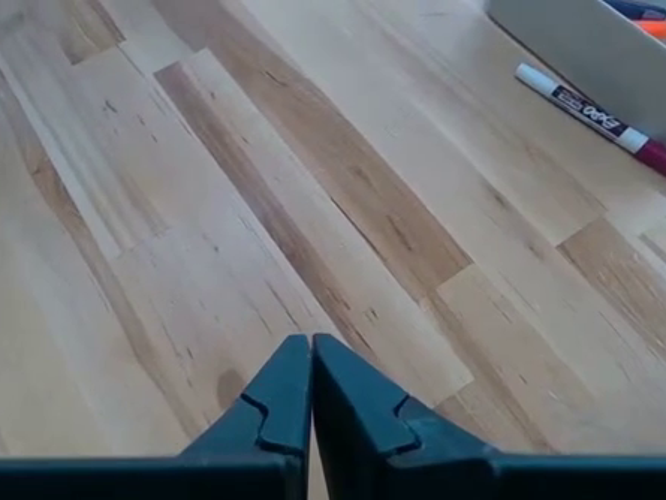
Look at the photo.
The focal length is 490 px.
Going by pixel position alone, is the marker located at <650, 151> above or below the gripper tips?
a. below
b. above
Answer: b
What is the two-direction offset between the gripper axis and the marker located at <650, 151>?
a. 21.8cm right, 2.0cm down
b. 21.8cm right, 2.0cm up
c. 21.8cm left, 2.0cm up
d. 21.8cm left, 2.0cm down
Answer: b
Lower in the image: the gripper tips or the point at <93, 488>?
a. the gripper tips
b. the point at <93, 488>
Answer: b
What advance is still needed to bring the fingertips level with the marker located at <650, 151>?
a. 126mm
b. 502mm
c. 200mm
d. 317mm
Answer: c
